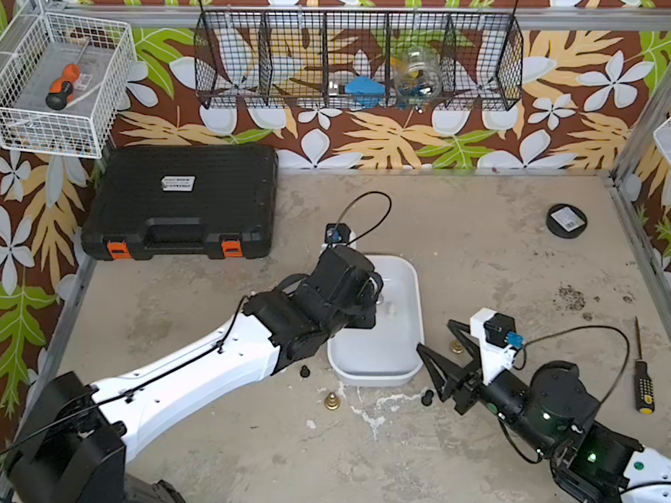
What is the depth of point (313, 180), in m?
1.240
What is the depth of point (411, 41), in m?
0.973
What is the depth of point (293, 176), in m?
1.244
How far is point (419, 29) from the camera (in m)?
0.954
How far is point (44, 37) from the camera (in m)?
0.925
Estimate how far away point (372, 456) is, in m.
0.841
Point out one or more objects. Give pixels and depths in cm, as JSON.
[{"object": "yellow black screwdriver", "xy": [642, 383], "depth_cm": 89.2}, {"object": "black tool case", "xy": [143, 201], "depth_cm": 110.7}, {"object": "blue object in basket", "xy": [365, 90], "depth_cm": 95.9}, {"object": "clear plastic container", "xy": [418, 76], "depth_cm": 100.0}, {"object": "black round tape disc", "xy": [565, 220], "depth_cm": 112.7}, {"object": "black wire basket", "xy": [303, 48], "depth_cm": 101.0}]
